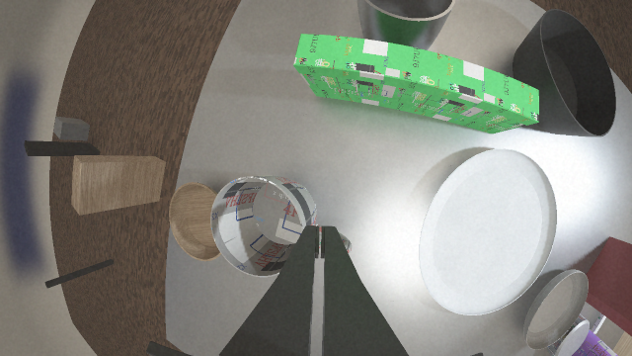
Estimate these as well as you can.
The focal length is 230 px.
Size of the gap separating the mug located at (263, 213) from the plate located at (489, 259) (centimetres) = 7.0 centimetres
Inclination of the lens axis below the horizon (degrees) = 78 deg
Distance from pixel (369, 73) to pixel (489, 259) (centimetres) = 23.6 centimetres
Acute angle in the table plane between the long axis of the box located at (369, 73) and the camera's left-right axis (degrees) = 11 deg
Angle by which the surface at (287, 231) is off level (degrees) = 0 deg
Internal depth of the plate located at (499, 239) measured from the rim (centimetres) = 1.2 centimetres
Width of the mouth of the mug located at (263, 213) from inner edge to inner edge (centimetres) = 8.2 centimetres
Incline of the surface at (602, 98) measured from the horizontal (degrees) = 83 deg
